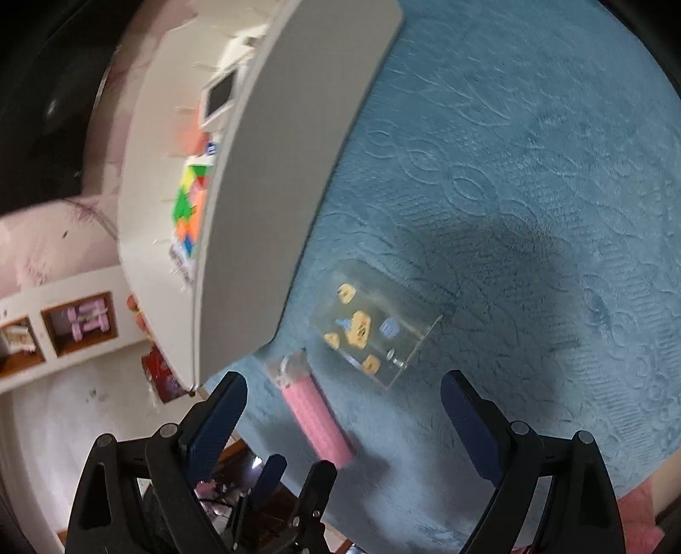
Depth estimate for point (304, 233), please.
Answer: 16.5 cm.
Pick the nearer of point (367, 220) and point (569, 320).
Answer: Point (569, 320).
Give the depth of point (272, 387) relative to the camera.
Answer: 23.5 cm.
